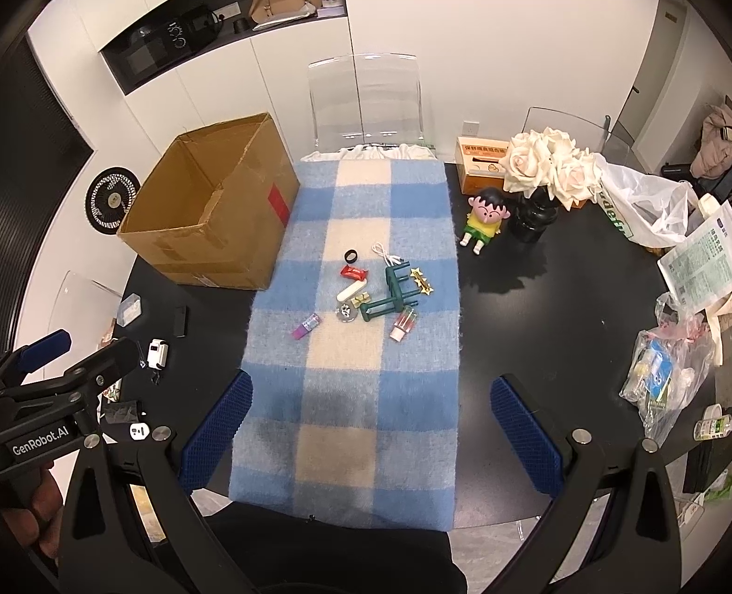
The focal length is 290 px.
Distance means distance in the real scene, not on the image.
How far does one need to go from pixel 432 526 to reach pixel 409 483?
0.313 feet

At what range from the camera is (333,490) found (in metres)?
0.394

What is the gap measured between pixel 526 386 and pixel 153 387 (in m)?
0.758

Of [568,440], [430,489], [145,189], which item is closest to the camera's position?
[568,440]

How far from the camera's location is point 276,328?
1.681ft

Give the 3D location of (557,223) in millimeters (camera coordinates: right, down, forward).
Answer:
(446, -169, 545)

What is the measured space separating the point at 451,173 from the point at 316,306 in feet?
1.456

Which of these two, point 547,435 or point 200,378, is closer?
point 547,435

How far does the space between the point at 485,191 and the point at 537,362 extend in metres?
0.326

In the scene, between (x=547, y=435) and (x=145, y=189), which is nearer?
(x=547, y=435)

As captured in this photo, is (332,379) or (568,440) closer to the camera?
(568,440)

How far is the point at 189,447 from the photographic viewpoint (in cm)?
6.9

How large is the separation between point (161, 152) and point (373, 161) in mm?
1556

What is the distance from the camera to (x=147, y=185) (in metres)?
0.448

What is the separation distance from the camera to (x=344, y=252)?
0.562m

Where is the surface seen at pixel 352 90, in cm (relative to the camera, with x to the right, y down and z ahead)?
(-6.6, -95.1, 107.4)

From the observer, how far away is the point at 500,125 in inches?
46.21

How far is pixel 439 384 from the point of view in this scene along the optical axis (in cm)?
44.8

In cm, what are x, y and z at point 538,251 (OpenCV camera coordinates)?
(36.4, -9.5, 52.3)

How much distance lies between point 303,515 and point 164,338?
18.68 inches

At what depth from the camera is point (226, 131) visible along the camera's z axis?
0.500m

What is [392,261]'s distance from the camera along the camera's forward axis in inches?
21.05

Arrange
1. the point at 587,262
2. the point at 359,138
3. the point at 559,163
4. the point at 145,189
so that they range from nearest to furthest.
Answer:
the point at 559,163, the point at 145,189, the point at 587,262, the point at 359,138
